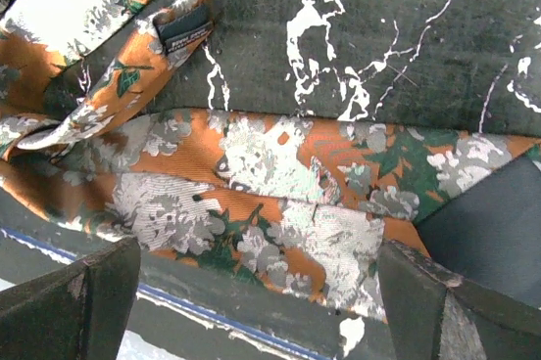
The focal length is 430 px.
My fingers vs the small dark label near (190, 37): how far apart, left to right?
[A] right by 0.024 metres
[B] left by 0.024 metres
[B] left by 0.024 metres
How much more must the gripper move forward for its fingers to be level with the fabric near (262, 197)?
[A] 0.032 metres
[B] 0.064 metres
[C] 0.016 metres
[A] 0.032 metres
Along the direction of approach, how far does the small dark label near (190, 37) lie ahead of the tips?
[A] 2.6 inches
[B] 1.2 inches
[A] 2.6 inches
